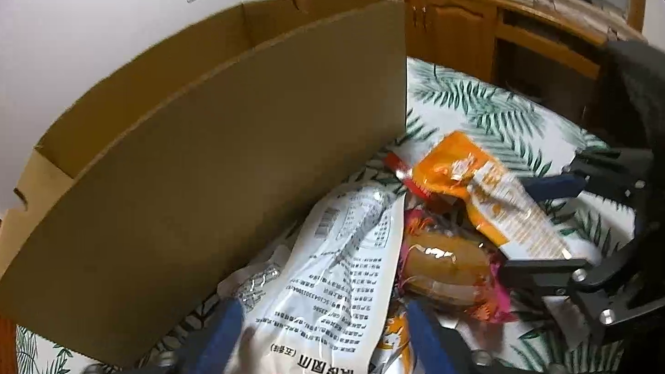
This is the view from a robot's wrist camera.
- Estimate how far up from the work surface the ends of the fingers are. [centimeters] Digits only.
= 3.7
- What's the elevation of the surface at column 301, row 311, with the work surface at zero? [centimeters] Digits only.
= 3.2
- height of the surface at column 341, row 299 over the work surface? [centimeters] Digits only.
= 2.8
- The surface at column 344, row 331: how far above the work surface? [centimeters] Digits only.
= 2.9
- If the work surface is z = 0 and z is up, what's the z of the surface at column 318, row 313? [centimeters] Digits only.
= 3.1
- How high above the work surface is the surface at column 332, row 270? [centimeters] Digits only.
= 2.9
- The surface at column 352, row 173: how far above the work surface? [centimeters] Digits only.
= 0.0
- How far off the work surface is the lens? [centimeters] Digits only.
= 16.2
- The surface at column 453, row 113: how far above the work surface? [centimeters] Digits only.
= 0.0
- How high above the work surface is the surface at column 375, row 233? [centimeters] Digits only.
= 2.5
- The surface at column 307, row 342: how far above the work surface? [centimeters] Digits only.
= 3.2
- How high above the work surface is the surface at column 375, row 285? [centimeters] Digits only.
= 2.9
